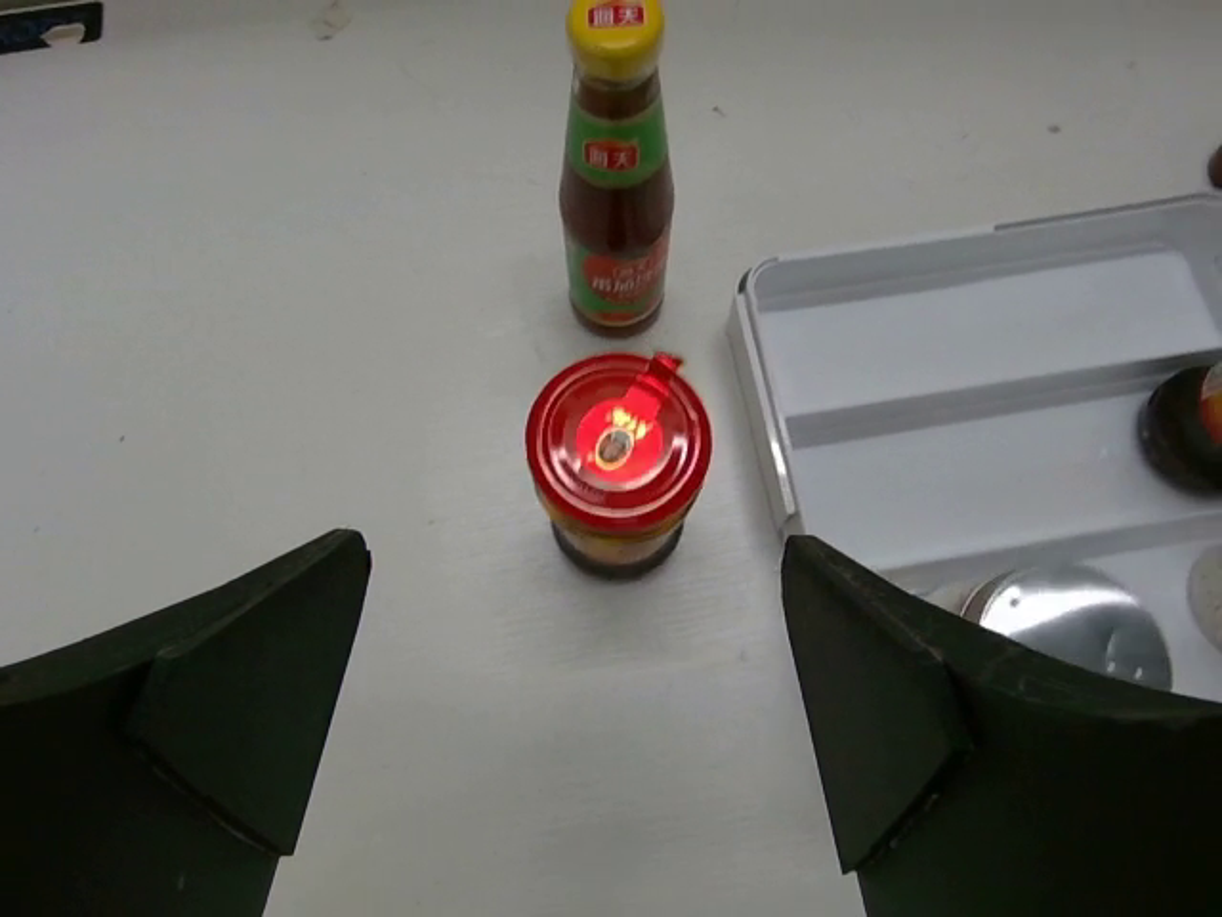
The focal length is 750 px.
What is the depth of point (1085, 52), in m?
0.472
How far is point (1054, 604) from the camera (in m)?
0.220
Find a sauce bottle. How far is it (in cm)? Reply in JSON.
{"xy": [617, 191], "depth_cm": 30.7}
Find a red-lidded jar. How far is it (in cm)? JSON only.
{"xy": [617, 428], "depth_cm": 26.3}
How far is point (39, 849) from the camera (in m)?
0.068
